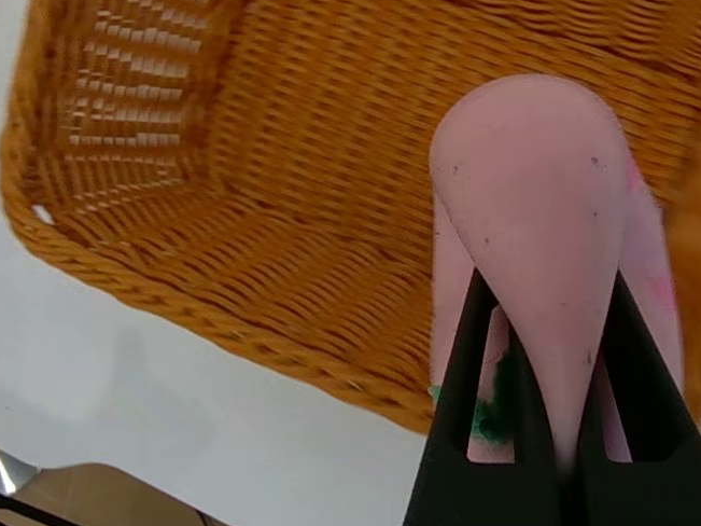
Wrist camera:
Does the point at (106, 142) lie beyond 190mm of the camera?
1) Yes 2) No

1

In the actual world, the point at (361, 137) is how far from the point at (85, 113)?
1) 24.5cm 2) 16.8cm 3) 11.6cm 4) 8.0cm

3

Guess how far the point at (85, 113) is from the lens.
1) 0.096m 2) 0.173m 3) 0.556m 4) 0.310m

4

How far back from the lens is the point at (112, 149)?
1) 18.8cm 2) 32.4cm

2

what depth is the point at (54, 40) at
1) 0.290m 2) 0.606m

1

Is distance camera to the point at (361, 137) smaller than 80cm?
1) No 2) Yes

2

